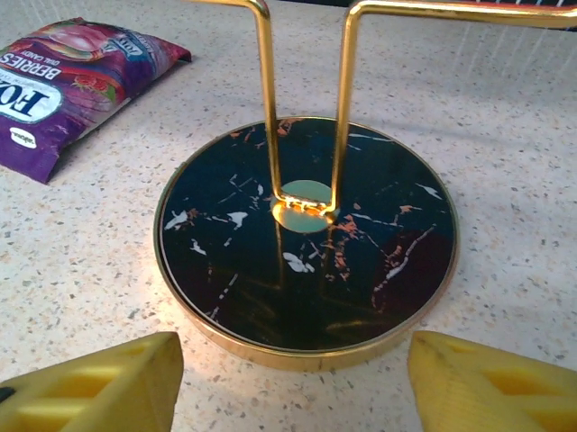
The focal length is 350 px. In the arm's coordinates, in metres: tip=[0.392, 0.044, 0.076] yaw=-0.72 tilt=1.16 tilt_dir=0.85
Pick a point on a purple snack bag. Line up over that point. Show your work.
Purple snack bag: pixel (73, 81)
Spot straight below the gripper: (293, 407)
Offset right in the image ≈ -0.155 m
Offset up in the image ≈ 0.202 m
Image right, in the arm's axes = (cos(yaw), sin(yaw)) = (cos(-0.72), sin(-0.72)) = (0.752, -0.659)
Image up, in the arm's axes = (-sin(yaw), cos(yaw)) = (0.659, 0.752)
Move = offset right × image right + offset up × image up = -0.155 × (0.752, -0.659) + 0.202 × (0.659, 0.752) = (0.017, 0.254) m
Goal = tip + move = (0.392, 0.044) + (0.017, 0.254) = (0.409, 0.298) m
Distance to move = √(0.017² + 0.254²) = 0.255 m
Lined up before the move (within 0.02 m)? 0.255 ≥ 0.02, so no
